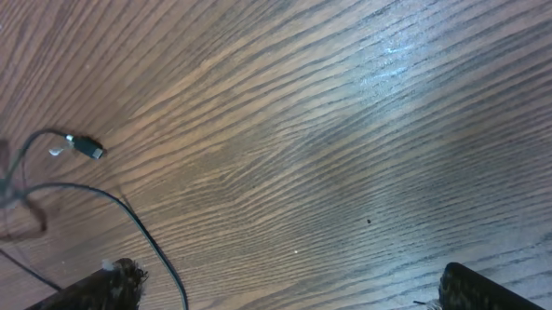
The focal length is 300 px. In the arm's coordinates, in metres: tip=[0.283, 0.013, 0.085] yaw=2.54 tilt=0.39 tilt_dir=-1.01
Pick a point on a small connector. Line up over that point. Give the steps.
Small connector: pixel (84, 143)
Spot straight below the gripper: (353, 184)
Error right in the image ≈ -0.236 m
Error up in the image ≈ 0.006 m
Image right, in the arm's axes = (cos(yaw), sin(yaw)) = (cos(2.54), sin(2.54)) = (-0.824, 0.566)
Image up, in the arm's axes = (-sin(yaw), cos(yaw)) = (-0.566, -0.824)
Move = error right × image right + error up × image up = -0.236 × (-0.824, 0.566) + 0.006 × (-0.566, -0.824) = (0.191, -0.139) m
Target = tip + move = (0.283, 0.013) + (0.191, -0.139) = (0.474, -0.126) m
Length of the move = √(0.191² + (-0.139)²) = 0.236 m
Already lined up (within 0.02 m)? 0.236 ≥ 0.02, so no
